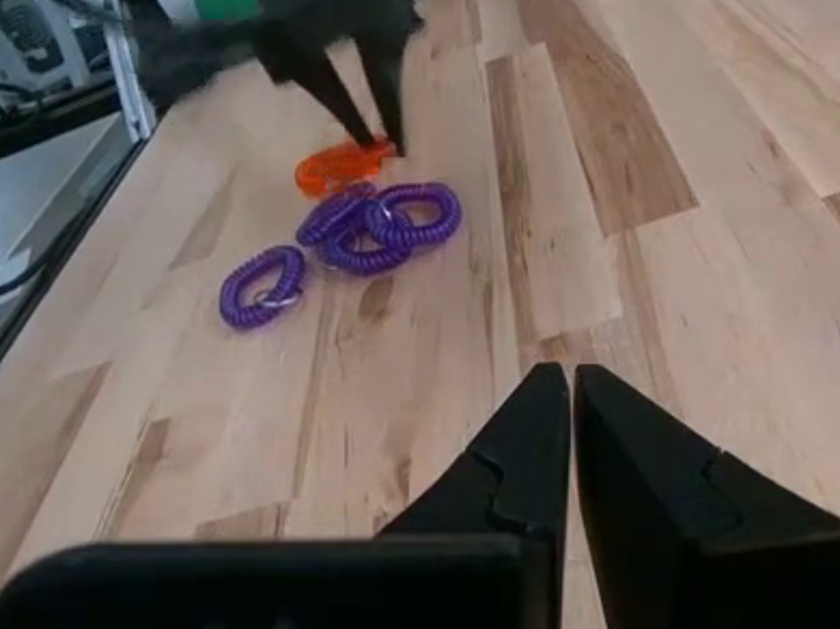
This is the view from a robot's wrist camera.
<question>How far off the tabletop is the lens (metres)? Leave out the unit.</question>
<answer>0.189</answer>
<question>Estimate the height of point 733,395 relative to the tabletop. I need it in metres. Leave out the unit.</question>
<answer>0.000</answer>
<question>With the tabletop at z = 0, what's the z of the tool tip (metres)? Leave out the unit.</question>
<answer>0.106</answer>
